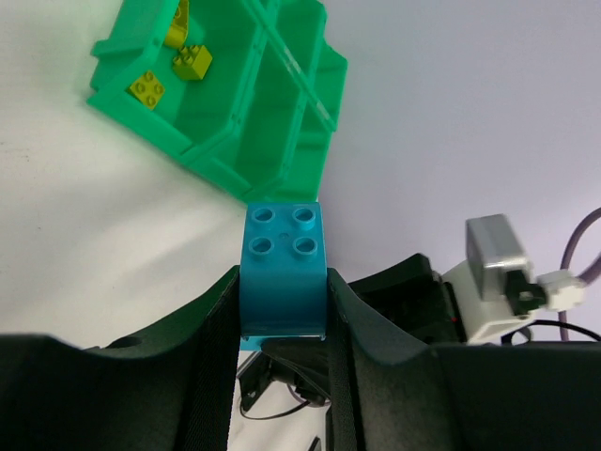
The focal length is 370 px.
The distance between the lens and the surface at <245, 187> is 48.3 centimetres.
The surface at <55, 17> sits 29.3 centimetres from the camera.
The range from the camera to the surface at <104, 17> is 32.8 centimetres.
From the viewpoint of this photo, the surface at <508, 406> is 3.1 centimetres away.
